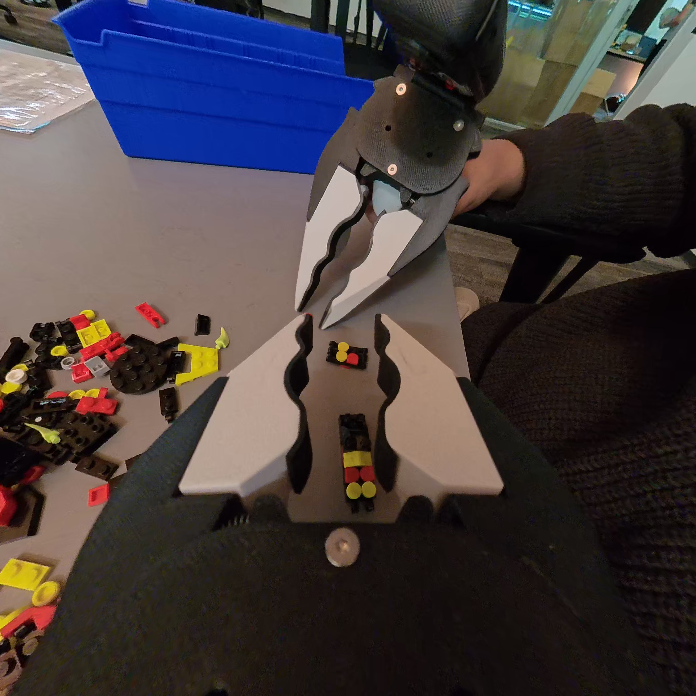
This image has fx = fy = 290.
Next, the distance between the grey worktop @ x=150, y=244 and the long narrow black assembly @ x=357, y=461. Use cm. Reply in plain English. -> The straight-line distance between the grey worktop @ x=150, y=244 and the long narrow black assembly @ x=357, y=461 is 24.6 cm.
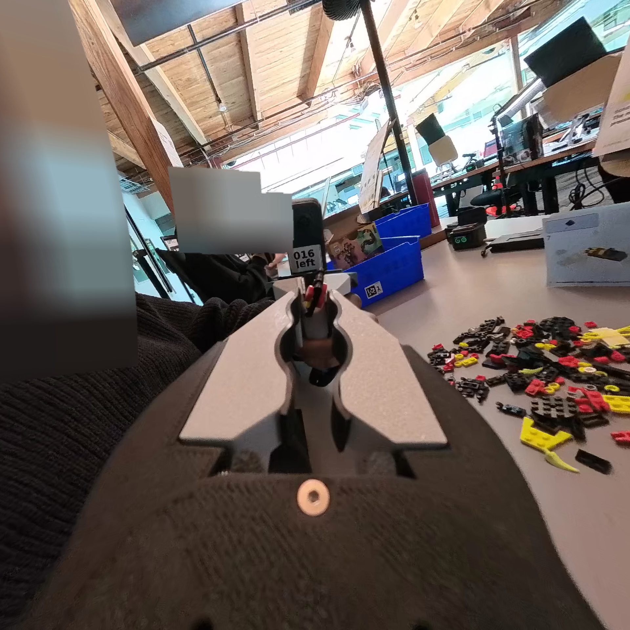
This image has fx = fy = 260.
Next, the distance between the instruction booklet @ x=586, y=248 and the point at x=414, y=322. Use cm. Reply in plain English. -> The straight-line distance between the instruction booklet @ x=586, y=248 and the point at x=414, y=322 is 24.1 cm.
